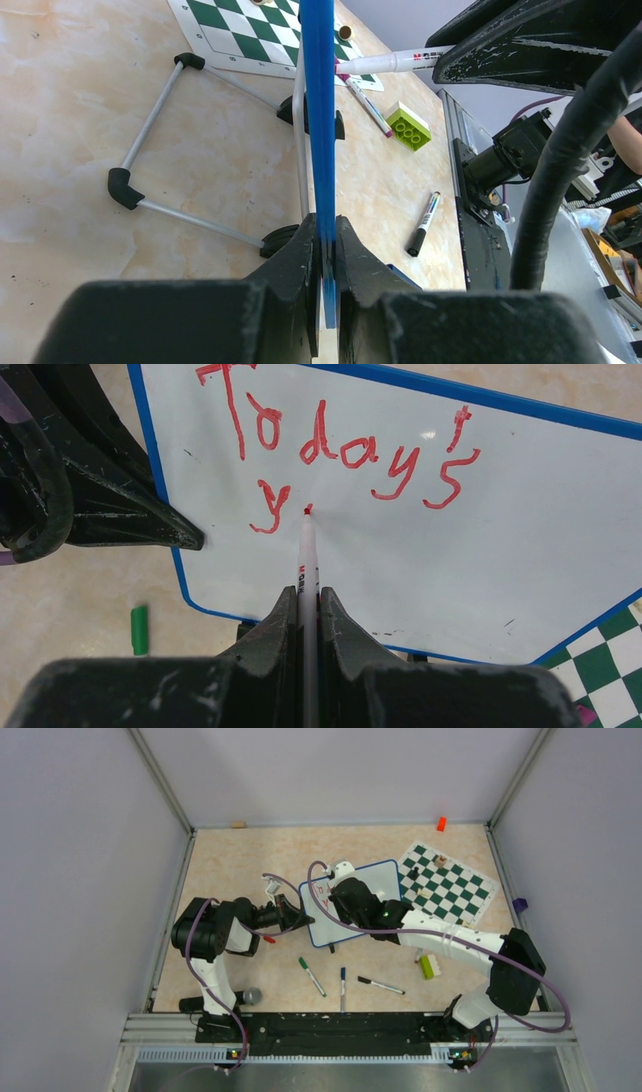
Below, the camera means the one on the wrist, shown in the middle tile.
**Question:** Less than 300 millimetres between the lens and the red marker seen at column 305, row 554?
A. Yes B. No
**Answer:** A.

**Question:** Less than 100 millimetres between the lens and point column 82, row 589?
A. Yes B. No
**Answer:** B.

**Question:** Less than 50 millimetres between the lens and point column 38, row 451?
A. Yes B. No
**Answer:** B.

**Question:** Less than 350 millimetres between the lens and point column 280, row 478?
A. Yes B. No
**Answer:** A.

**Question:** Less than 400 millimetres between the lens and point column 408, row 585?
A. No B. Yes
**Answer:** B.

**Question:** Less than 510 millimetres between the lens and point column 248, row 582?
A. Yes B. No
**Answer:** A.

